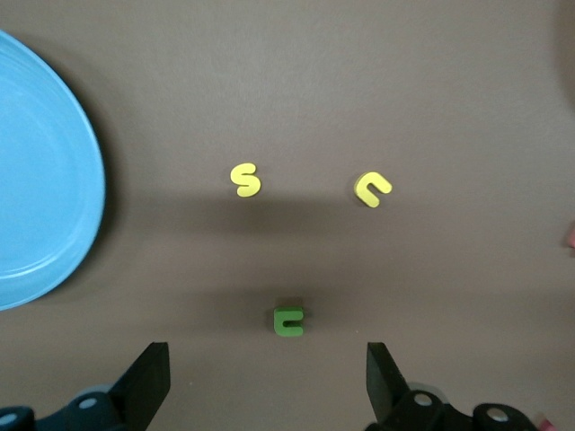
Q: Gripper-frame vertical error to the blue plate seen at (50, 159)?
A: It's 9.7 centimeters up.
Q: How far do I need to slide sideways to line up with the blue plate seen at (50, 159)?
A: 16.0 centimeters left, more or less.
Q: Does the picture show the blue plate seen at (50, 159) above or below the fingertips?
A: The blue plate seen at (50, 159) appears above the fingertips in the picture.
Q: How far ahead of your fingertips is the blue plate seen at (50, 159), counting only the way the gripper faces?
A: Still 8.9 centimeters.
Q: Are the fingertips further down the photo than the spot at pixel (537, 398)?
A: No.
